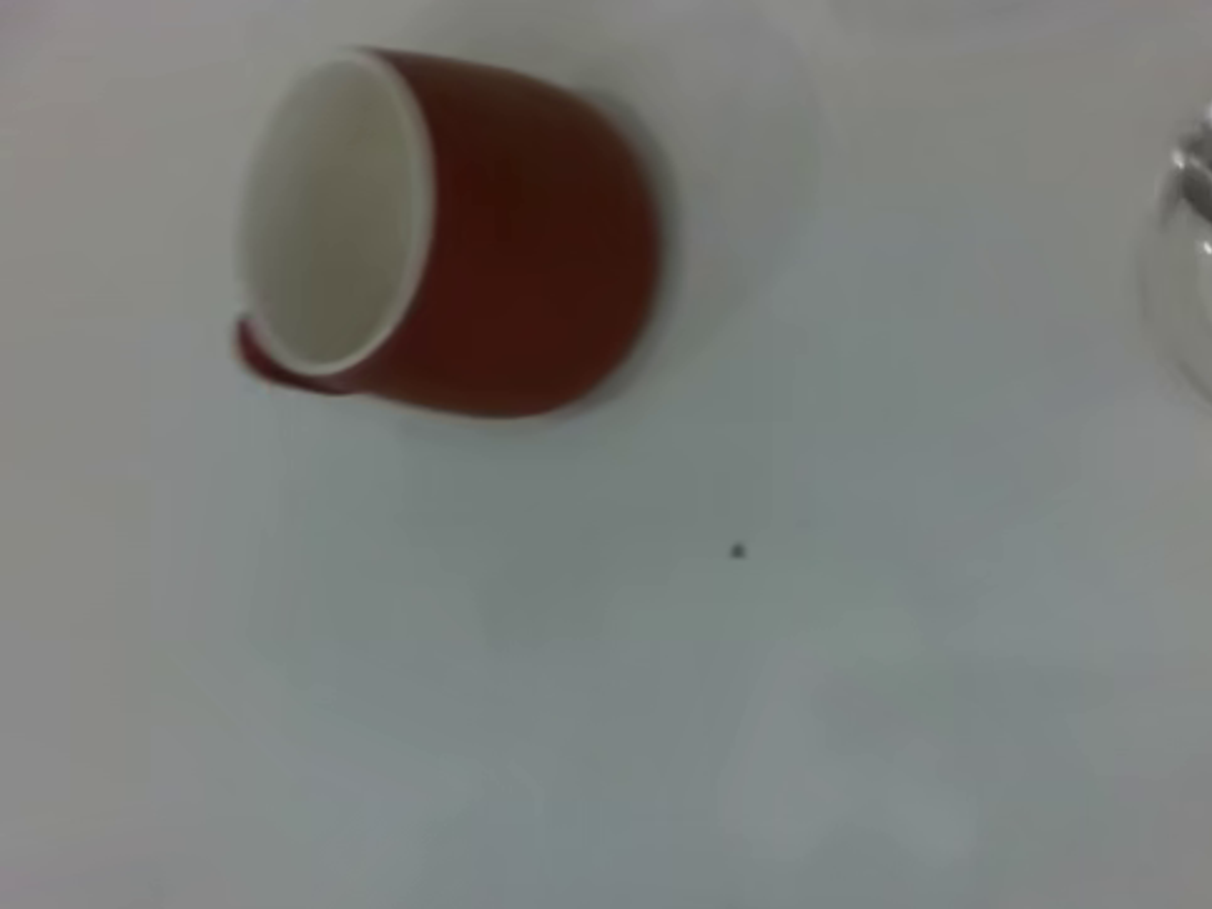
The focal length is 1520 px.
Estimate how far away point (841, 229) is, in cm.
38.7
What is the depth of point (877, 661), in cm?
38.1
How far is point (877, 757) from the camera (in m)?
0.381
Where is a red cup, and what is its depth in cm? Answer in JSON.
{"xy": [450, 224], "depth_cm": 36.1}
